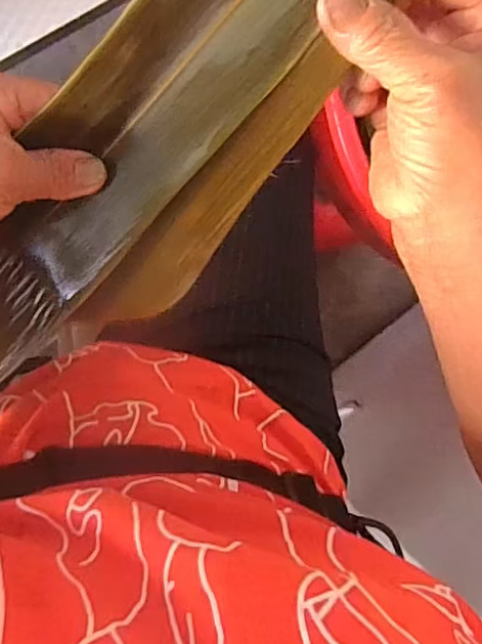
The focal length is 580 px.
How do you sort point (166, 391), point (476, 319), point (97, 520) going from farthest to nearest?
point (166, 391)
point (476, 319)
point (97, 520)

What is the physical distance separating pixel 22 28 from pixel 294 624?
0.402 metres

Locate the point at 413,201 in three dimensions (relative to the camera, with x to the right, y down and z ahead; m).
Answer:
(0.066, -0.049, 0.237)

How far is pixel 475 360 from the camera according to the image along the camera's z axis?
0.274 meters

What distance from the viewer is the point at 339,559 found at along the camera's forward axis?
24.4 cm

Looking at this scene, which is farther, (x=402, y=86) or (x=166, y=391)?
(x=166, y=391)

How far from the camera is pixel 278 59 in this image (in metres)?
0.231

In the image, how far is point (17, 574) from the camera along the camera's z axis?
21.5 centimetres

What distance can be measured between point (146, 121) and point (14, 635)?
19.6cm

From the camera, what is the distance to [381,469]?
88.1cm

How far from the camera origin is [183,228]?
0.885 feet

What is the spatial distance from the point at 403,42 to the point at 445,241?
0.258 ft

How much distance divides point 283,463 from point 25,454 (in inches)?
5.89

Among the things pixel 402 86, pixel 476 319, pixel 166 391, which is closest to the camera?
pixel 402 86

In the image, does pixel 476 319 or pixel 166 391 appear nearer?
pixel 476 319

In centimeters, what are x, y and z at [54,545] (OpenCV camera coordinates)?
(-7.4, 8.4, 23.6)

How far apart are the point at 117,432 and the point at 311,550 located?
124mm

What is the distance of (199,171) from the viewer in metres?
0.256

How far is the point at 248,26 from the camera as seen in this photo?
22.3 cm

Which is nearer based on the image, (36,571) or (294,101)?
(36,571)

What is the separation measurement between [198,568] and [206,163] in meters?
0.158

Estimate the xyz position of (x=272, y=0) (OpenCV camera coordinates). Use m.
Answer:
(0.013, -0.128, 0.218)

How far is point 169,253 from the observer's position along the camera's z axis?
27.4 centimetres
